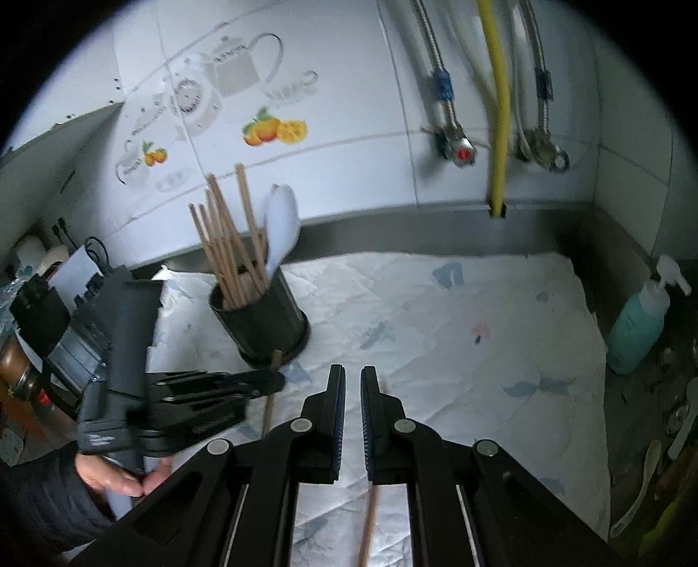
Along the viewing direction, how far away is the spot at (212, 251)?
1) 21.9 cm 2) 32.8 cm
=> 2
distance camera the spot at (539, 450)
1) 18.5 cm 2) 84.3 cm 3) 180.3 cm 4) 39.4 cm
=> 1
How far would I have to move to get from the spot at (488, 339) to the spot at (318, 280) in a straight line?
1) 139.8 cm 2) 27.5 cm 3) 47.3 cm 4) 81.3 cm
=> 2
